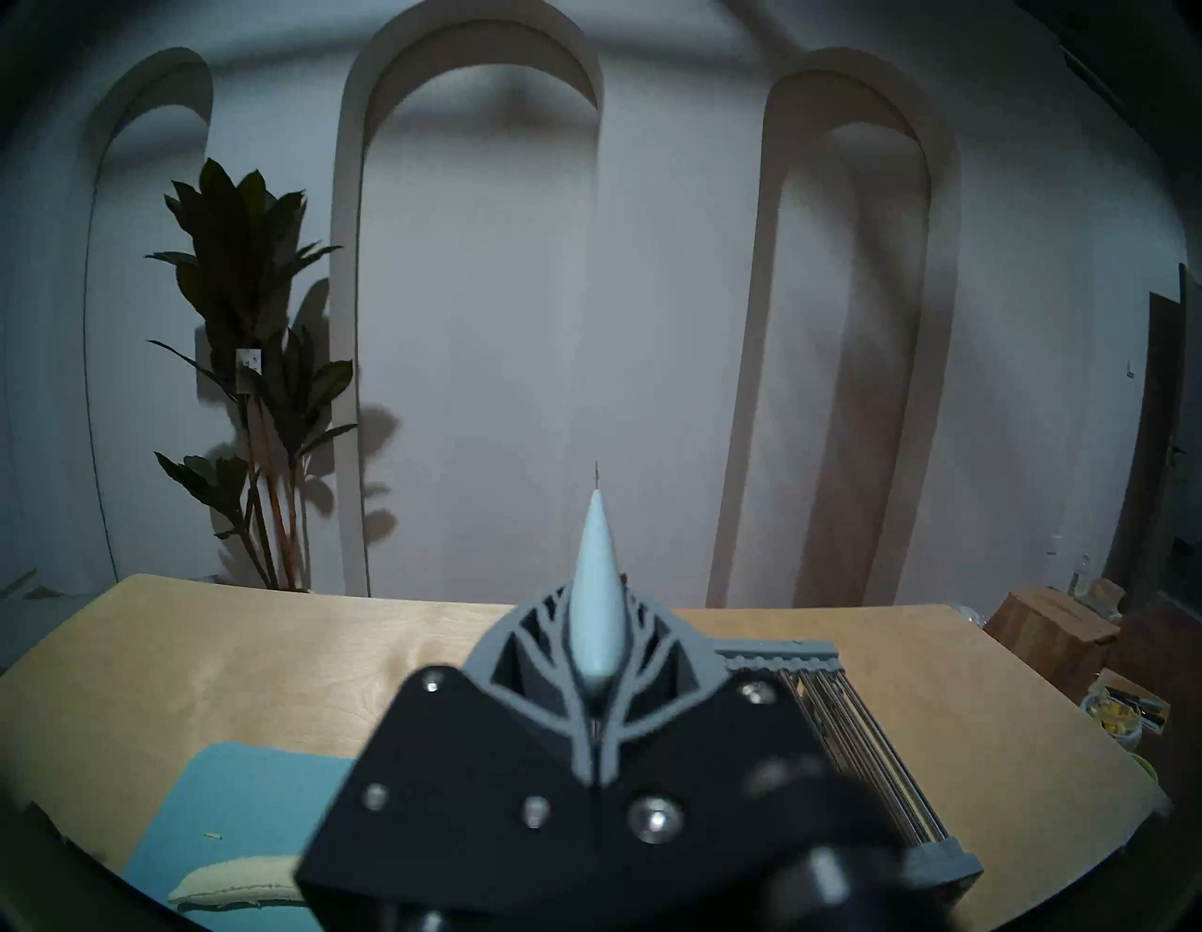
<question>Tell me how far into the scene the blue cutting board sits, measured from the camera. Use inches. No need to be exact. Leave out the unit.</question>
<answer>10</answer>
